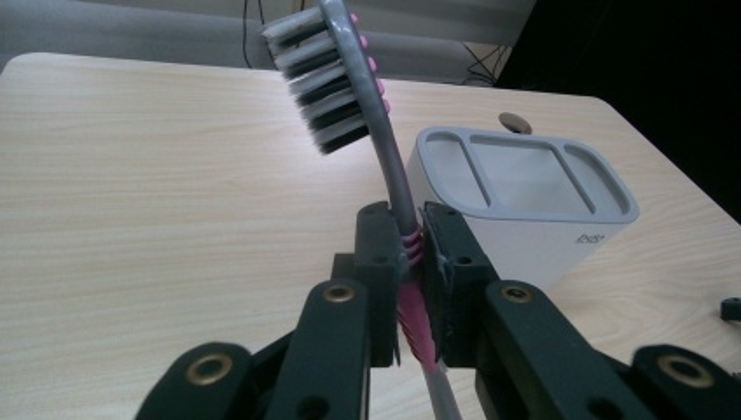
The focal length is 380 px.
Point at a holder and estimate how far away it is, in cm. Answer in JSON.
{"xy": [525, 188], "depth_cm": 30.9}
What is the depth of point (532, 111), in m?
0.545
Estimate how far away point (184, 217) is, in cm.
28.6
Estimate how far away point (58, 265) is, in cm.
24.0
